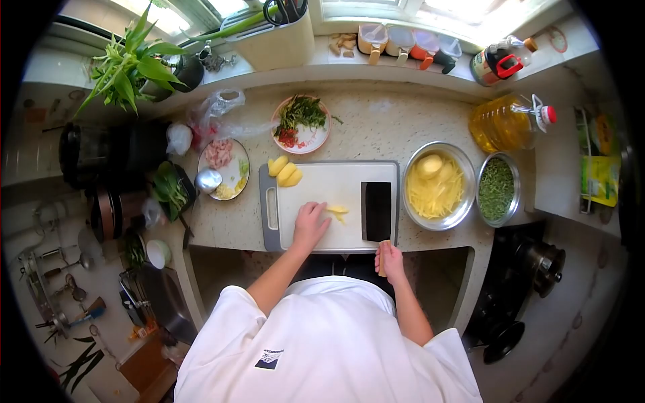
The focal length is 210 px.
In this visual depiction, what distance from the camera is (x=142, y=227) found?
731 millimetres

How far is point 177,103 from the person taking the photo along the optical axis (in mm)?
574

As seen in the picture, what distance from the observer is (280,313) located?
35.6cm

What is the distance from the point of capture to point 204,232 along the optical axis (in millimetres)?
703

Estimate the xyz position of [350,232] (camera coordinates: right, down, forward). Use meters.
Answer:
(0.104, 0.109, 0.628)

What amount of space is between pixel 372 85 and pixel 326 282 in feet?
1.959

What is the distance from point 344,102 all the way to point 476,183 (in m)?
0.485

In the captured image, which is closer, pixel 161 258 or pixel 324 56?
pixel 324 56

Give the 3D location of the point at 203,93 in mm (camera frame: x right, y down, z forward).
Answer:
(-374, -342, 547)

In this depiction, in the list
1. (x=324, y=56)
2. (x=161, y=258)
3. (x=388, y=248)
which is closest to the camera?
(x=324, y=56)

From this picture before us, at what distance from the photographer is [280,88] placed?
565mm

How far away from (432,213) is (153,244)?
106.7 cm

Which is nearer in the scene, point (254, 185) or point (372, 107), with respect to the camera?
point (372, 107)

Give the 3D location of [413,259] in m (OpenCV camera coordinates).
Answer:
(0.742, 0.478, 1.423)

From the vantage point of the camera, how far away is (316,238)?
0.574m

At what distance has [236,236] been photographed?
2.258ft

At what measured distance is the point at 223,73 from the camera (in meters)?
0.472

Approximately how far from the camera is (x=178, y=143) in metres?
0.564

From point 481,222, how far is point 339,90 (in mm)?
681

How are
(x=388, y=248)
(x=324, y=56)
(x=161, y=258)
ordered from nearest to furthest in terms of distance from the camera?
(x=324, y=56), (x=388, y=248), (x=161, y=258)

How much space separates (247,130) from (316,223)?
0.340 m

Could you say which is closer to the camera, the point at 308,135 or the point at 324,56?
the point at 324,56

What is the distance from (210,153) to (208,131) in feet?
0.304
